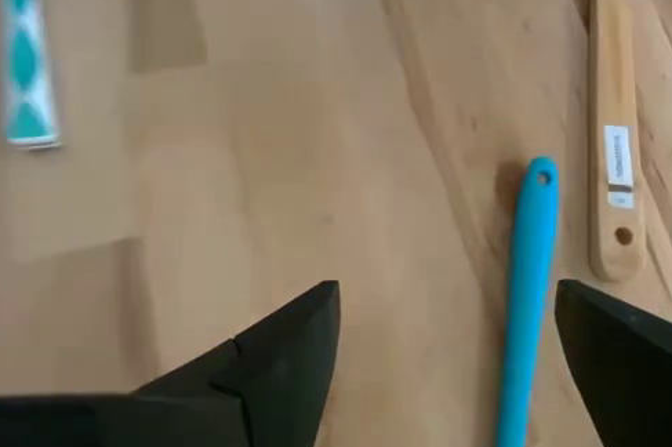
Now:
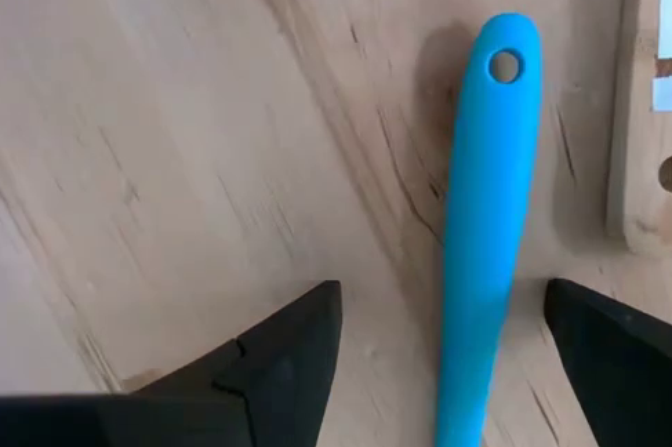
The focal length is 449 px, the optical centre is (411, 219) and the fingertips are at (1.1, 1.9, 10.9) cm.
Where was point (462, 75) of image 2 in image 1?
[522, 181]
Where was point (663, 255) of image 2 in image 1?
[622, 278]
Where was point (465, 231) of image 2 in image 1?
[526, 254]
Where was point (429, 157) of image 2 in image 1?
[501, 221]
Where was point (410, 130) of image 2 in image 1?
[491, 206]
